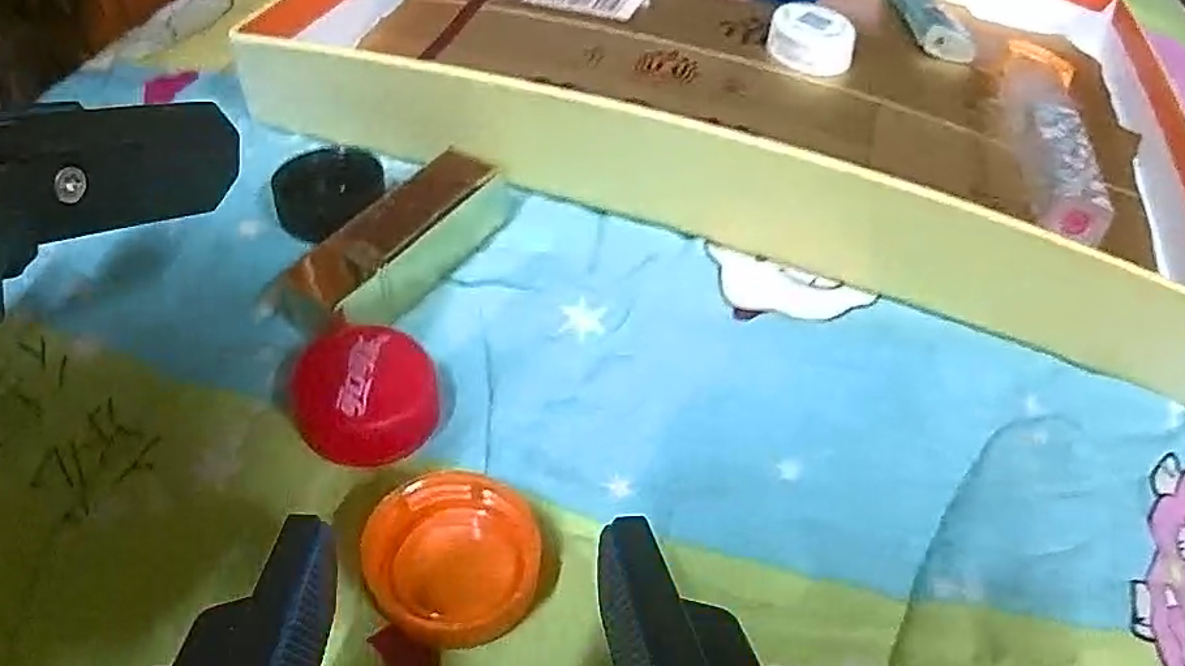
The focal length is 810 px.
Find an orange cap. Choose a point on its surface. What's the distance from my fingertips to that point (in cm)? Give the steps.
Where the fingertips would meet: at (479, 550), depth: about 12.9 cm
Orange cap: at (447, 550), depth: about 14.0 cm
Forward = object depth - fingertip depth = 14.0 - 12.9 = 1.1 cm
Right of the fingertips: about -0.6 cm
Down from the fingertips: about 0.3 cm
Total distance = sqrt(forward^2 + right^2 + down^2) = sqrt(1.1^2 + (-0.6)^2 + 0.3^2) = 1.3 cm
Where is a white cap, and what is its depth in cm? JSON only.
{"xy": [810, 38], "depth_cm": 23.7}
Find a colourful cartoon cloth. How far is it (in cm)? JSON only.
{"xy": [940, 520], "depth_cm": 13.8}
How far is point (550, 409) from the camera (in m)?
0.17
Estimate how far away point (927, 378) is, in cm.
16.2
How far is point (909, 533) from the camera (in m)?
0.14
